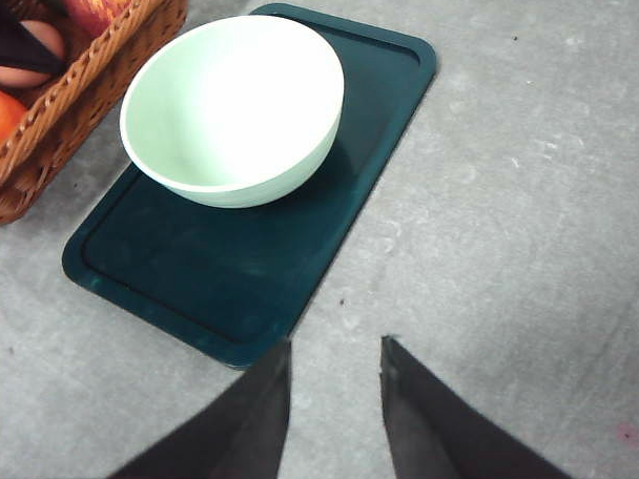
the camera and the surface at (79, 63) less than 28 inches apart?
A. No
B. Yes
B.
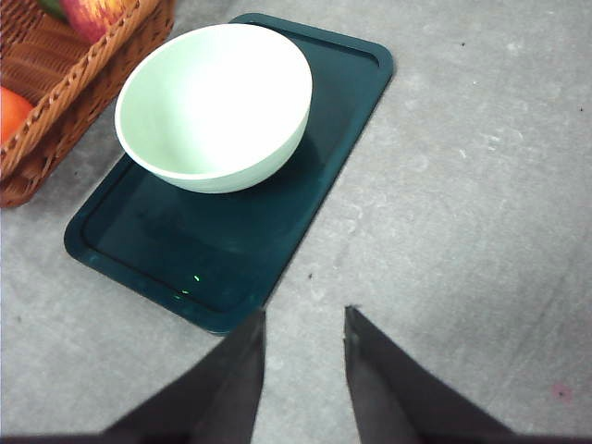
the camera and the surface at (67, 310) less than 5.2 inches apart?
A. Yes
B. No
B.
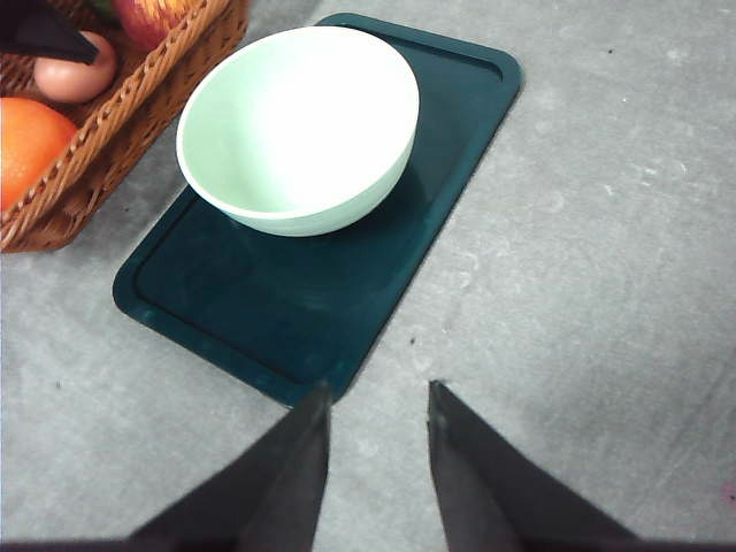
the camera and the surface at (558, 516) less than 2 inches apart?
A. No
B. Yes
A.
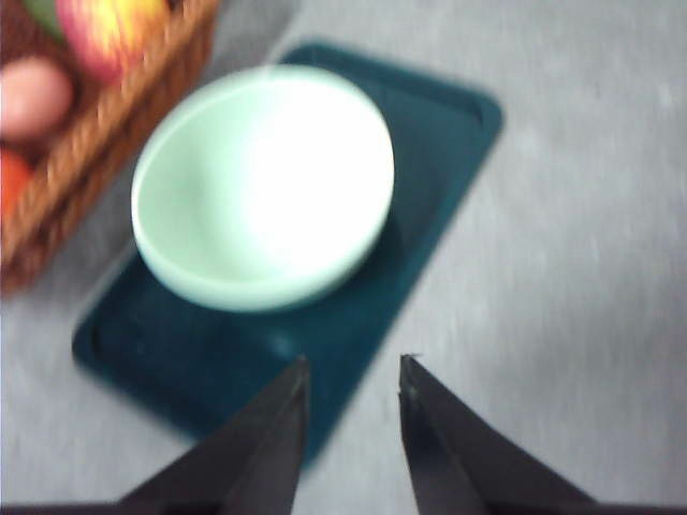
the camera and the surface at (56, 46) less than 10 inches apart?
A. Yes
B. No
B.
